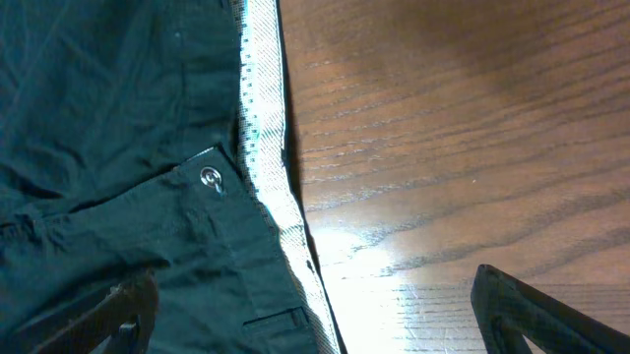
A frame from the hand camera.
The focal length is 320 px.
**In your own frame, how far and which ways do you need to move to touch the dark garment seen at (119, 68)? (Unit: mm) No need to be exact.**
For the tool tip to get to the dark garment seen at (119, 68), move it 146 millimeters to the left, 46 millimeters up and 177 millimeters forward.

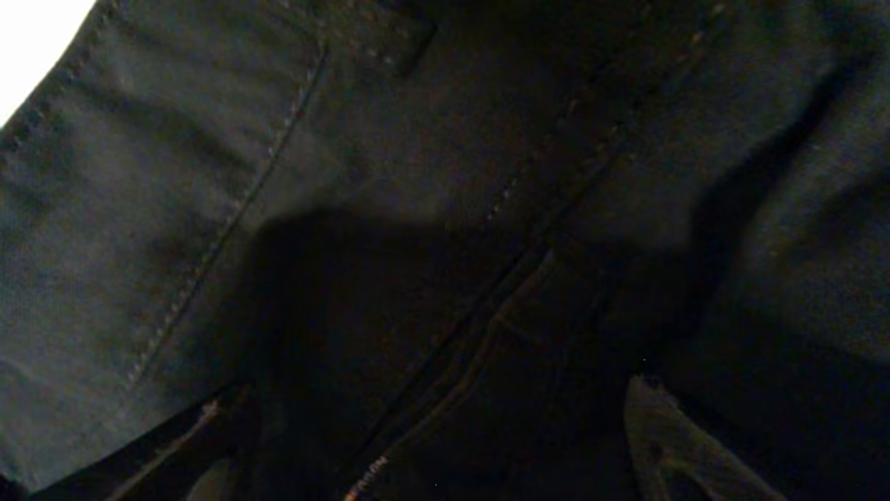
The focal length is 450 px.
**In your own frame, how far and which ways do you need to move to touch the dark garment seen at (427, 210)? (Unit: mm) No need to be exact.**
For the tool tip to get to the dark garment seen at (427, 210), move it 4 millimeters to the left, 30 millimeters up and 41 millimeters forward.

